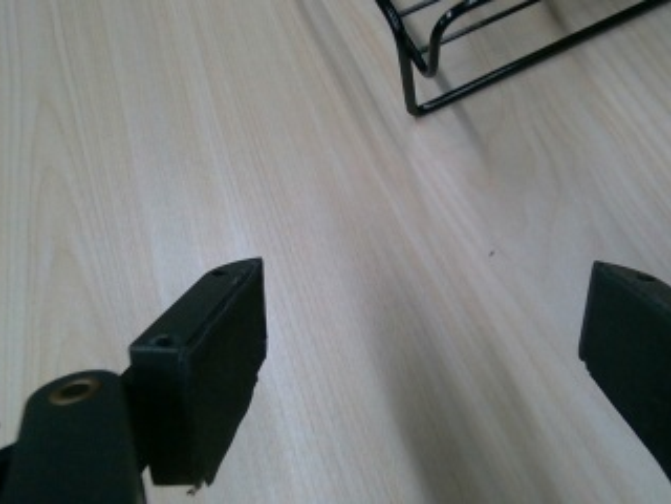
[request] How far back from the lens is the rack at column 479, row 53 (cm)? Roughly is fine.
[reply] about 18 cm
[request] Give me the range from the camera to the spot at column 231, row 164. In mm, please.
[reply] about 192 mm
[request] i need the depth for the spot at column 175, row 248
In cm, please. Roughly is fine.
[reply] about 18 cm
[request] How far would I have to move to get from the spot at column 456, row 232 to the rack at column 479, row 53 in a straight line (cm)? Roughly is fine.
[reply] about 8 cm
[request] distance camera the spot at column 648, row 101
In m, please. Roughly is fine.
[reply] about 0.16 m
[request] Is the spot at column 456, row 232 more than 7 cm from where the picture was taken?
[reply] yes
